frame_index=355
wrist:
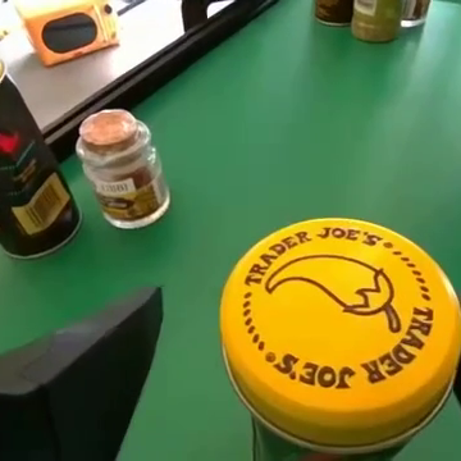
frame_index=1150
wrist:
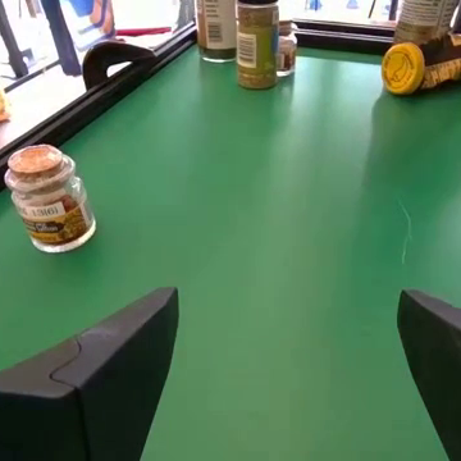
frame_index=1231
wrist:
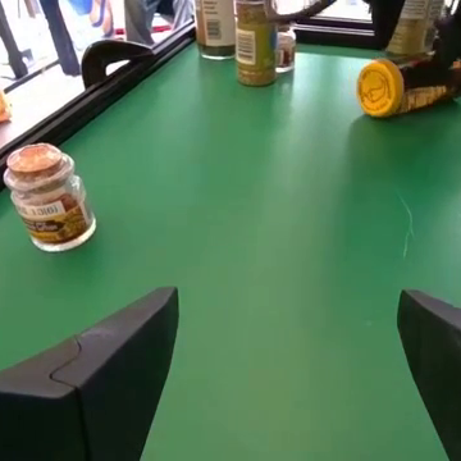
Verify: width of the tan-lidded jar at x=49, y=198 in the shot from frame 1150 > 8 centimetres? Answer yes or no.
No
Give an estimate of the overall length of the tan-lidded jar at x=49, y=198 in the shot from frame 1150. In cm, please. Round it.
7 centimetres
